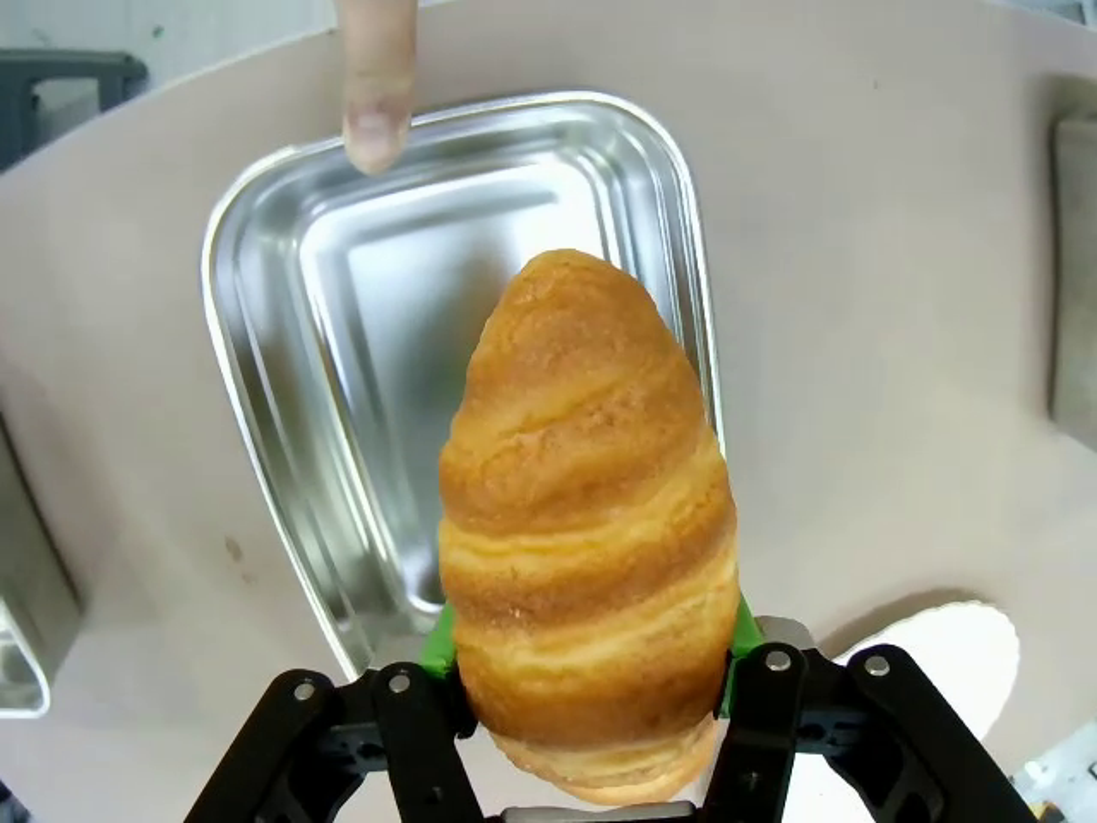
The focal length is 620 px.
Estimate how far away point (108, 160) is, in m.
0.17
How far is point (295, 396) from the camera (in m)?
0.18
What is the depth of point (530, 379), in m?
0.10
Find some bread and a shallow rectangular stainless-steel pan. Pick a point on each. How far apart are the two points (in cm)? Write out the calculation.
Bread: pixel (588, 530), depth ≈ 9.7 cm
Shallow rectangular stainless-steel pan: pixel (352, 287), depth ≈ 19.1 cm
Offset in the image plane ≈ 9.2 cm
Depth offset = 19.1 - 9.7 = 9.4 cm
Straight-line distance = √(offset in the image plane² + depth offset²) = √(9.2² + 9.4²) = 13.2 cm
